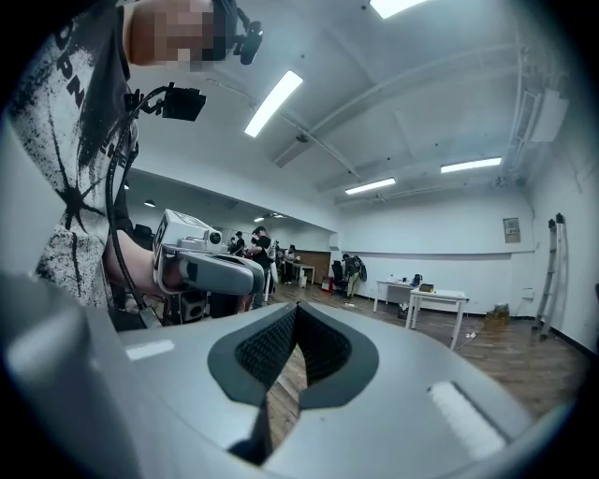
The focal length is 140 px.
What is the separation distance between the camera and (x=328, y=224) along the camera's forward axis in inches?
190.92

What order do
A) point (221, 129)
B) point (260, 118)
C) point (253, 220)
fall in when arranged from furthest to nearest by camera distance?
point (253, 220), point (221, 129), point (260, 118)

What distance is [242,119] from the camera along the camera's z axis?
7.469 ft

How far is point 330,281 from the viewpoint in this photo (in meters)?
4.76

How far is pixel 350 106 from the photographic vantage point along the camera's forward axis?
171.8 cm

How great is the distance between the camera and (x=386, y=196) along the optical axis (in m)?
3.74

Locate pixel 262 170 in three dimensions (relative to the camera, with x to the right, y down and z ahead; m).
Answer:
(-0.885, -1.581, 3.282)

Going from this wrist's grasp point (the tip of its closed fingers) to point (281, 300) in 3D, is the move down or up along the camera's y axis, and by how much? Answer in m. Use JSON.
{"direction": "down", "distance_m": 1.540}

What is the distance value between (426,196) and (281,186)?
4.00m

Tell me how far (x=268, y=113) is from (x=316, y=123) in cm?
124.1

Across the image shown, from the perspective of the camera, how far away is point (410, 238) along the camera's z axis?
328.4 cm

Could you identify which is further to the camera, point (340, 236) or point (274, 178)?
point (340, 236)

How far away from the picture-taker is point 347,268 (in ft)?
14.00

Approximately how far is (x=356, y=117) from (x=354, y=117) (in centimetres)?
3.0

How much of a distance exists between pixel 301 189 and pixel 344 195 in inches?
63.61

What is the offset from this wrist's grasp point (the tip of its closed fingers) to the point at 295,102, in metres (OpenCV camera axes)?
(-0.044, -2.345, 1.819)

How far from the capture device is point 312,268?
594.6 centimetres

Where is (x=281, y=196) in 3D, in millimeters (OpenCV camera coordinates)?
(-448, -990, 3645)

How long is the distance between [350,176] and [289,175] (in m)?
1.69

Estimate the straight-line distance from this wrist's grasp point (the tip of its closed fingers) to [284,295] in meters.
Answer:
3.97

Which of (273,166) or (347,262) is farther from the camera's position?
(347,262)

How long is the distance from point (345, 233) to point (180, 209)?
6132mm

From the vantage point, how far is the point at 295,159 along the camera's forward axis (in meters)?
3.42

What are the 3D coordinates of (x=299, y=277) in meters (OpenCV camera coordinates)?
(0.067, 1.676, 5.365)

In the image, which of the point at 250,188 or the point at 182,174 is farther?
the point at 250,188

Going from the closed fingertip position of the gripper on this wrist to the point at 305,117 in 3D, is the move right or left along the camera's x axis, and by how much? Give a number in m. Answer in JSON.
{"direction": "right", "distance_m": 0.146}

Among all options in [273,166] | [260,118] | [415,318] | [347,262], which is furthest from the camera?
[347,262]
